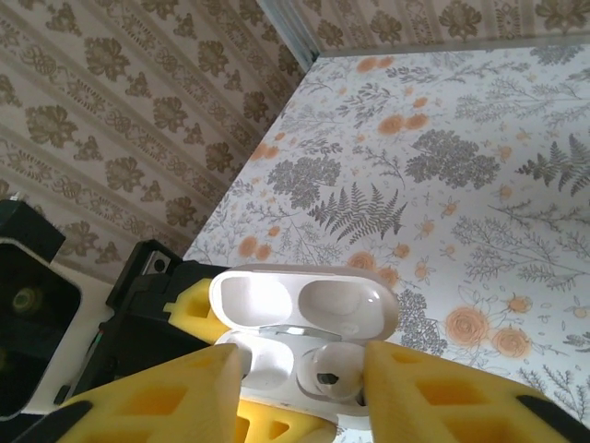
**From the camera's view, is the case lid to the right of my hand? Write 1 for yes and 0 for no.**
1

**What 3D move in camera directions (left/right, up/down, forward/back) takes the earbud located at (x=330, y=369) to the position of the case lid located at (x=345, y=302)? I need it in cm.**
Right: 0.5 cm, then up: 1.8 cm, then forward: 0.4 cm

